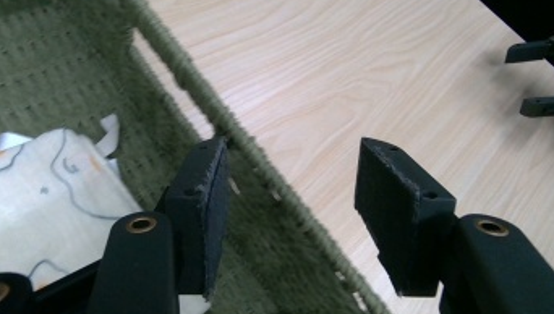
Give me the depth of the patterned cloth seen at (x=23, y=193). (in centimetres) Return JSON.
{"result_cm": 19.7}
Report the depth value at pixel (x=256, y=288). (in centimetres) Return JSON.
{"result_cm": 23.9}
Please compare pixel (x=308, y=31) and pixel (x=109, y=141) and say which is nearer to the camera. Return JSON.
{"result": "pixel (x=109, y=141)"}
Please report the distance between the lens and pixel (x=362, y=254). (in centimetres) Return JSON.
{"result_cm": 28.0}
Please report the distance between the lens and pixel (x=242, y=199). (in centimetres) Return JSON.
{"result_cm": 18.7}
In terms of distance from the camera, does pixel (x=515, y=120) exceed pixel (x=383, y=229)? Return JSON.
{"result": true}
